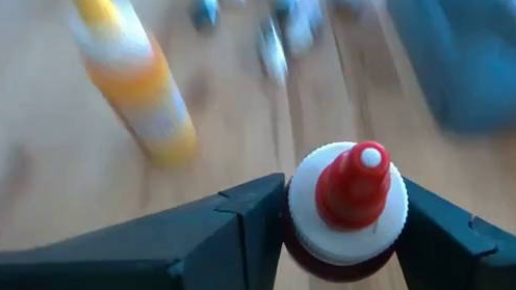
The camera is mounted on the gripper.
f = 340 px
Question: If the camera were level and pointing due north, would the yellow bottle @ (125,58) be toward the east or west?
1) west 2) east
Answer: 1

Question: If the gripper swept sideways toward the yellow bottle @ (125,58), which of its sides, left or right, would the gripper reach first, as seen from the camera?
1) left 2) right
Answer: 2

